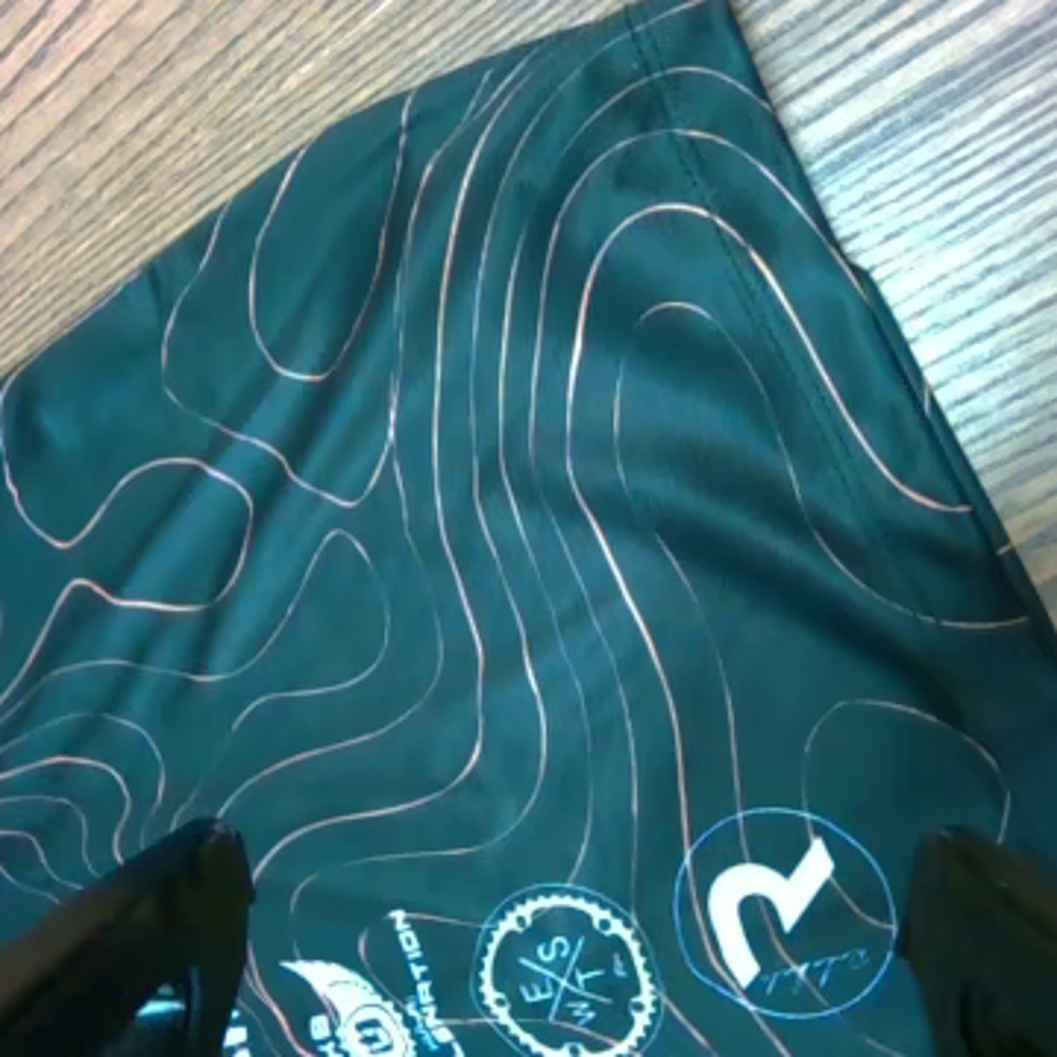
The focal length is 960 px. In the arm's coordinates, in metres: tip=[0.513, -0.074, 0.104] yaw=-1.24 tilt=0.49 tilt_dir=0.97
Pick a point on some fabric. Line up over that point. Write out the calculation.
Fabric: at (456, 559)
Where the gripper would land: (734, 675)
Gap right in the image ≈ -0.063 m
Gap up in the image ≈ 0.022 m
Image right, in the arm's axes = (cos(yaw), sin(yaw)) = (cos(-1.24), sin(-1.24)) = (0.325, -0.946)
Image up, in the arm's axes = (-sin(yaw), cos(yaw)) = (0.946, 0.325)
Move = gap right × image right + gap up × image up = -0.063 × (0.325, -0.946) + 0.022 × (0.946, 0.325) = (0.000, 0.067) m
New position = tip + move = (0.513, -0.074) + (0.000, 0.067) = (0.513, -0.007) m
Distance to move = √(0.000² + 0.067²) = 0.067 m
Lined up before the move (within 0.02 m)? 0.067 ≥ 0.02, so no
